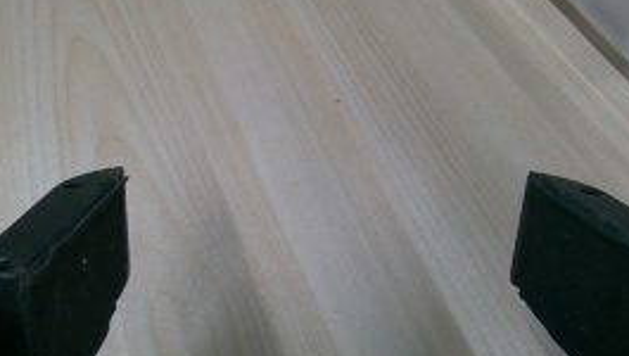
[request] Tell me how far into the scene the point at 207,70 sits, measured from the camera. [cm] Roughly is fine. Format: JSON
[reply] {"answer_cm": 16}
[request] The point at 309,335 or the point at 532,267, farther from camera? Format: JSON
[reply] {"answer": "point at 309,335"}
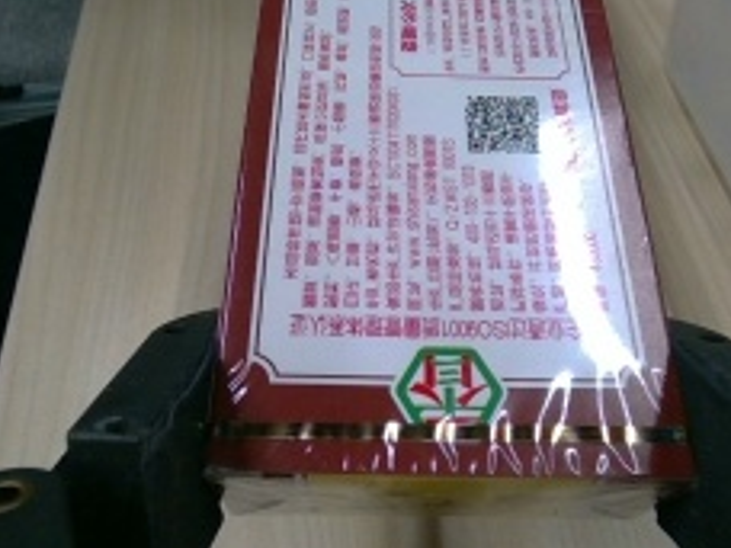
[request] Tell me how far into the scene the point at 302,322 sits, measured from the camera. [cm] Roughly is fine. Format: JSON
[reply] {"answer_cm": 8}
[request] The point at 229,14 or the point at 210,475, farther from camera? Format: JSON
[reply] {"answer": "point at 229,14"}
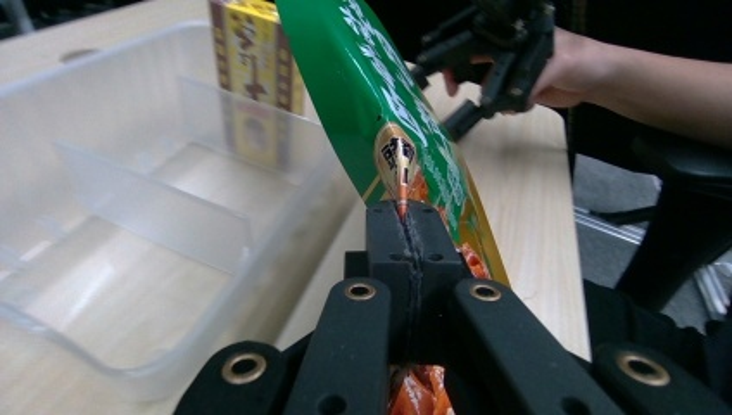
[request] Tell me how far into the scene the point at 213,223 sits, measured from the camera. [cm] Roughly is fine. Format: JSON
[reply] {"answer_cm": 20}
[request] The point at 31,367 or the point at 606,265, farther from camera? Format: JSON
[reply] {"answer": "point at 606,265"}
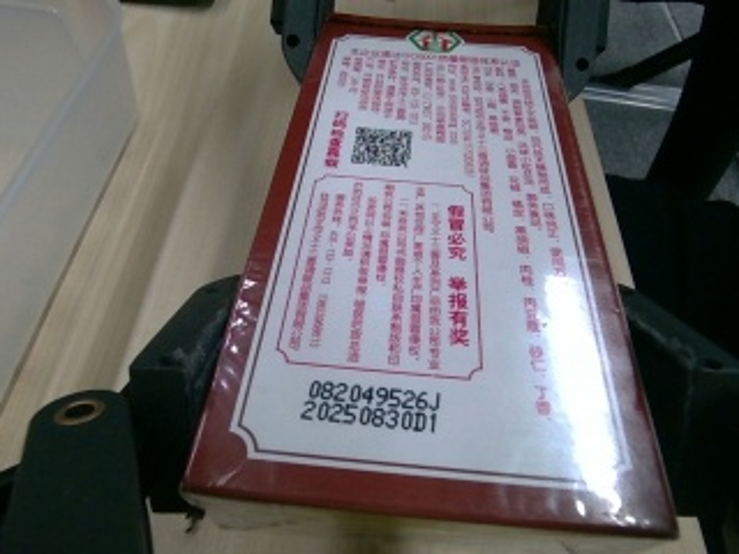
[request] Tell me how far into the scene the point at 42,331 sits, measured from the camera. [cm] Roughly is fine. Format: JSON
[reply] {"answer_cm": 17}
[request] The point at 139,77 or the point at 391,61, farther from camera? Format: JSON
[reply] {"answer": "point at 139,77"}
